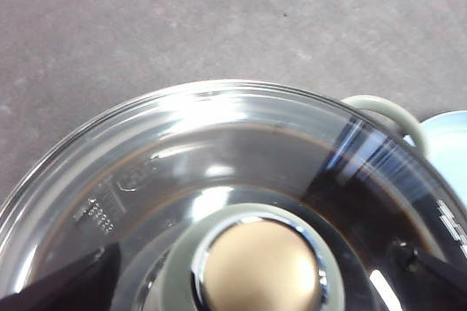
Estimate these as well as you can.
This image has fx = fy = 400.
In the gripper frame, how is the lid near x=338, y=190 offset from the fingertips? 50 millimeters to the right / 23 millimeters down / 109 millimeters forward.
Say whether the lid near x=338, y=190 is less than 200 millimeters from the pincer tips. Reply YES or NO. YES.
